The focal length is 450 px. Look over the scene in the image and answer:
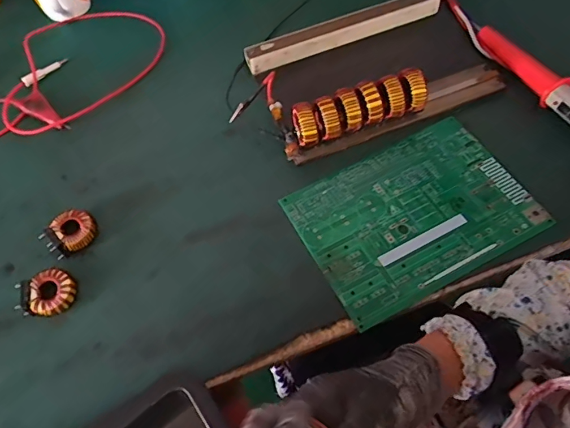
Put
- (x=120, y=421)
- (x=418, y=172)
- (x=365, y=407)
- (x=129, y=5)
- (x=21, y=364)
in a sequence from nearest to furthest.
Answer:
(x=365, y=407) < (x=120, y=421) < (x=21, y=364) < (x=418, y=172) < (x=129, y=5)

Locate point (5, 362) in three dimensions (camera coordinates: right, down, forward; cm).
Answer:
(-28.8, 15.2, 46.3)

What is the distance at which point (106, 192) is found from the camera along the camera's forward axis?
0.546m

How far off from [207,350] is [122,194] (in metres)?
0.217

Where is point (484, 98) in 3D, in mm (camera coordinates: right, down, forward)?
(258, -148, 572)

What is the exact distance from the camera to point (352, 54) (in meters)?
0.659

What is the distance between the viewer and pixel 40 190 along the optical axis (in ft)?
1.863

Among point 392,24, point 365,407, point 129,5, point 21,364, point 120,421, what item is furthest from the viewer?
point 129,5

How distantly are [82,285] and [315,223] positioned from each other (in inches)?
10.56

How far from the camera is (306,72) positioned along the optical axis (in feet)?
2.153

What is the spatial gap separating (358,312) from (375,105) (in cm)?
23.7

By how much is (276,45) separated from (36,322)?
1.497 ft

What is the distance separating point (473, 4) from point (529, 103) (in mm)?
292

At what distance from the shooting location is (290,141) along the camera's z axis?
56.0cm

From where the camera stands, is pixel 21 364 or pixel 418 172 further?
pixel 418 172

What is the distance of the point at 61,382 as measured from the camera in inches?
17.68

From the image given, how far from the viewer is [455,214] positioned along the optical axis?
1.640ft

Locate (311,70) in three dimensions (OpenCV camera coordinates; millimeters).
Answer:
(40, -212, 659)

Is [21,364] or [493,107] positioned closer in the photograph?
[21,364]

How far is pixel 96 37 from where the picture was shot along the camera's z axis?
2.252 ft

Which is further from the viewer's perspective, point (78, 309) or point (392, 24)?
point (392, 24)

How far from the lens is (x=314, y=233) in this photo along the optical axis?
1.661 feet

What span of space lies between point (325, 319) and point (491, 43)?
16.96 inches
